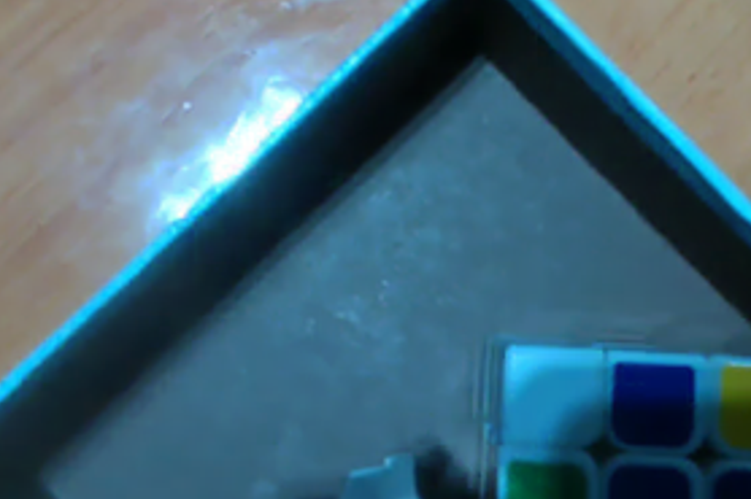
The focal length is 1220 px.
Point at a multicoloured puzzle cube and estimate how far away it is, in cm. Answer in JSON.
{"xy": [646, 441], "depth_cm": 22.0}
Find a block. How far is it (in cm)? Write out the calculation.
Location: (552, 376)
Endpoints: (501, 397), (606, 397)
Apparent size = 606 − 501 = 105 px
Actual size ≈ 1.9 cm
Distance from the camera = focal length × actual size ÷ apparent size = 1220 × 1.9 ÷ 105 = 22.1 cm
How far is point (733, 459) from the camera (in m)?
0.221
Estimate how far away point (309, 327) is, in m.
0.278
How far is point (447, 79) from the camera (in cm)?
27.9
